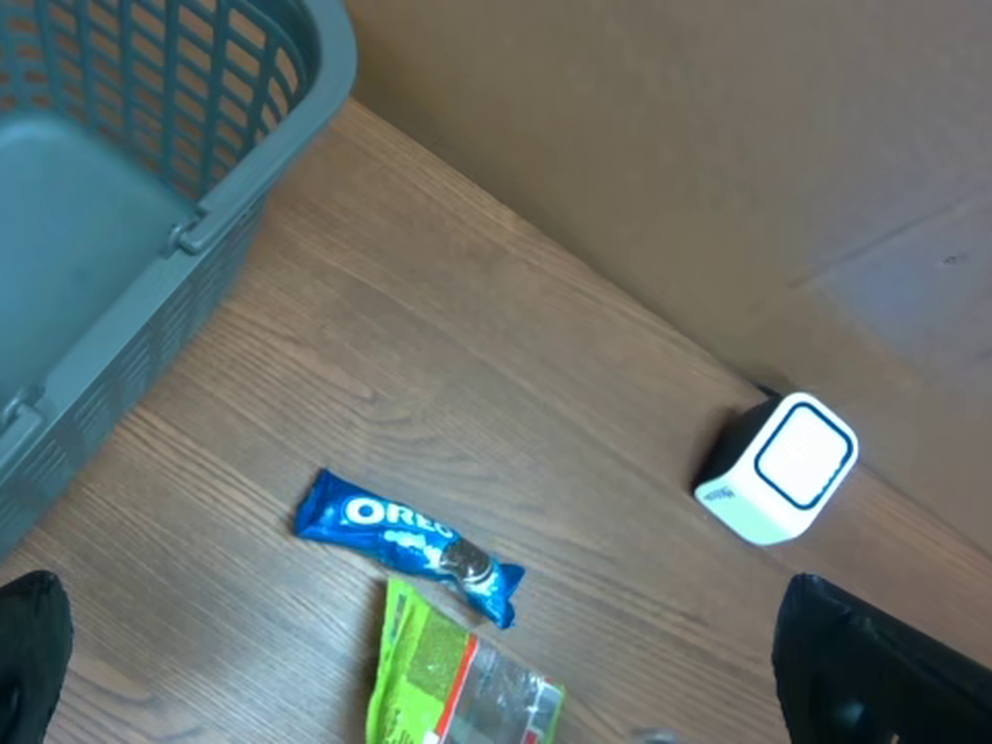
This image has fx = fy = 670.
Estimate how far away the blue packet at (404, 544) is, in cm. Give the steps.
True size ≈ 17.9 cm
Endpoints: (305, 499), (512, 593)
Size in the image = sqrt((512 - 305)^2 + (593 - 499)^2) = 227 px
Depth = focal length * true size / size in the image = 670 * 17.9 / 227 = 52.8 cm
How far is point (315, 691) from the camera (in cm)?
50.1
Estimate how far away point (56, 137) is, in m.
0.557
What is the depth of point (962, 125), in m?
0.432
